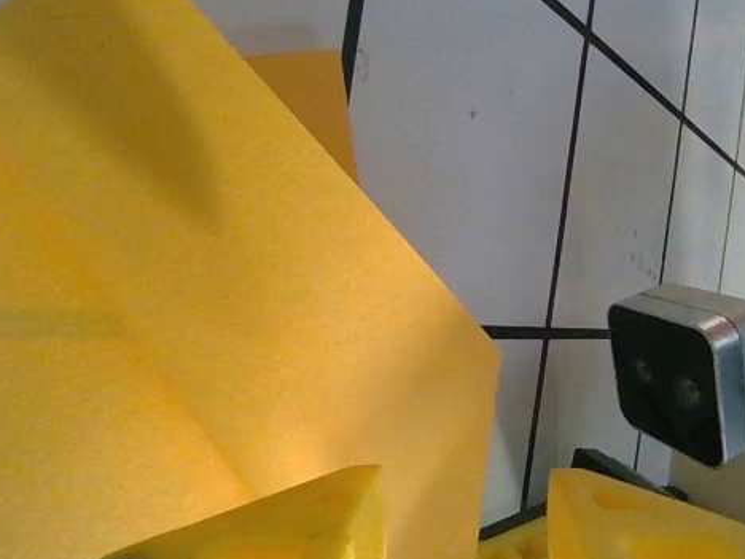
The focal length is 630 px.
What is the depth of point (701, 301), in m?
0.174
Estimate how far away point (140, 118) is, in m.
0.095
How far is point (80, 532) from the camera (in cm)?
9.7
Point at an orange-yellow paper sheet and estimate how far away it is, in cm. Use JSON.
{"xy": [315, 347], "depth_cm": 11.8}
